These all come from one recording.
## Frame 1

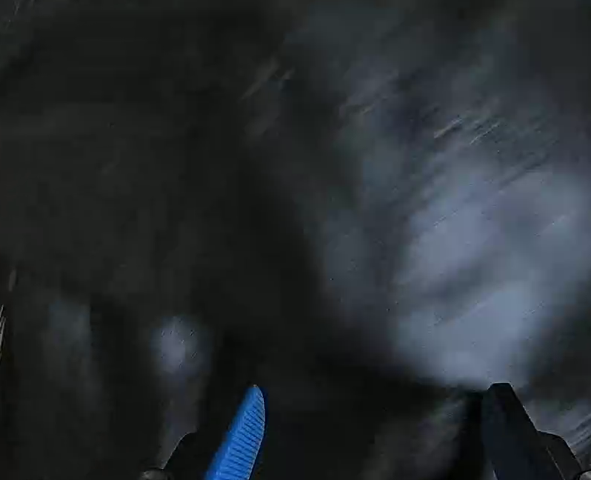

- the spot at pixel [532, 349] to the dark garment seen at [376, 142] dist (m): 0.062
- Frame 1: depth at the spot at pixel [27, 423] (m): 0.126
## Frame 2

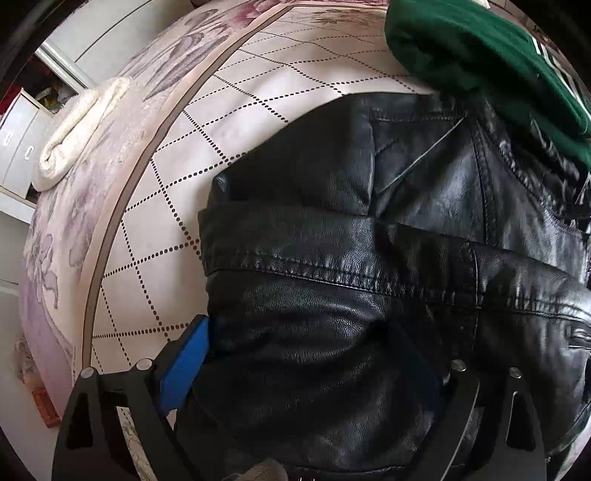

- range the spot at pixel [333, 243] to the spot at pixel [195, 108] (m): 0.243
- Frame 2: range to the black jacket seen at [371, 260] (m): 0.108
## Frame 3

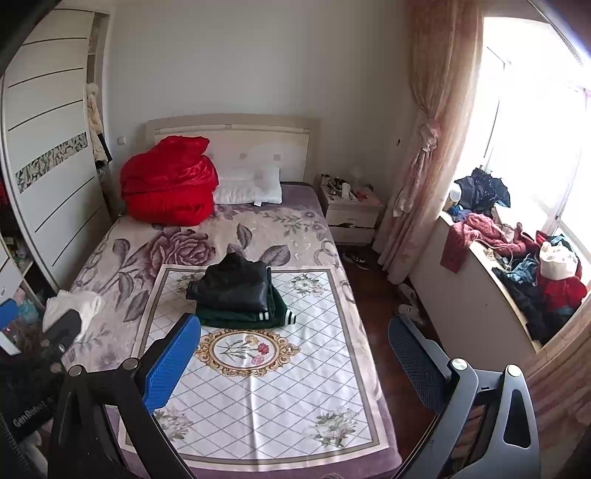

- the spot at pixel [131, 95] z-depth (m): 1.529
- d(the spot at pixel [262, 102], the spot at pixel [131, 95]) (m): 1.465
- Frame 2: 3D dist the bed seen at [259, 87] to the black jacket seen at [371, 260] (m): 0.228
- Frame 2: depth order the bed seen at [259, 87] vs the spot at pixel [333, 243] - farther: bed seen at [259, 87]
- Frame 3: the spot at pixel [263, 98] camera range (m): 1.964
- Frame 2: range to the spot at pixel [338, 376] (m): 0.090
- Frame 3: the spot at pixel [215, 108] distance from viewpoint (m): 1.917
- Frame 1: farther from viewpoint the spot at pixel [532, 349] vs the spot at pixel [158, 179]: spot at pixel [158, 179]
